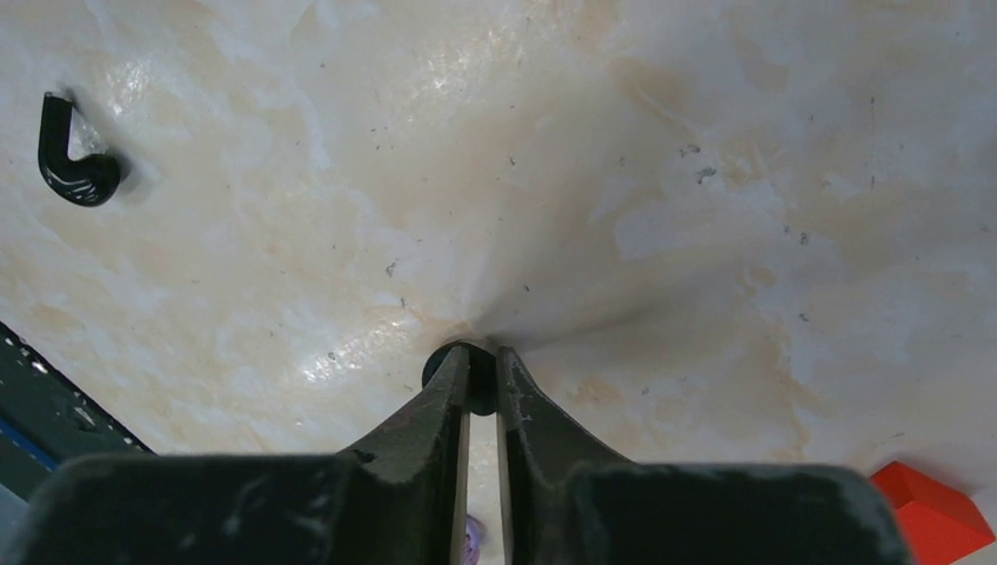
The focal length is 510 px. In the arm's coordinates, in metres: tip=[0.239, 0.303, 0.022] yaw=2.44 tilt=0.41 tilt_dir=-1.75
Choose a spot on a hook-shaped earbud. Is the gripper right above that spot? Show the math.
Hook-shaped earbud: pixel (87, 181)
Going straight down, the gripper lands at: (490, 341)
Offset right in the picture ≈ -0.120 m
Offset up in the picture ≈ 0.044 m
Picture right, in the arm's axes = (cos(yaw), sin(yaw)) = (cos(2.44), sin(2.44)) = (-0.764, 0.645)
Picture up, in the arm's axes = (-sin(yaw), cos(yaw)) = (-0.645, -0.764)
Move = offset right × picture right + offset up × picture up = -0.120 × (-0.764, 0.645) + 0.044 × (-0.645, -0.764) = (0.063, -0.111) m
Goal = tip + move = (0.239, 0.303) + (0.063, -0.111) = (0.302, 0.192) m
Distance to move = √(0.063² + (-0.111)²) = 0.128 m
Lined up (within 0.02 m)? 0.128 ≥ 0.02, so no
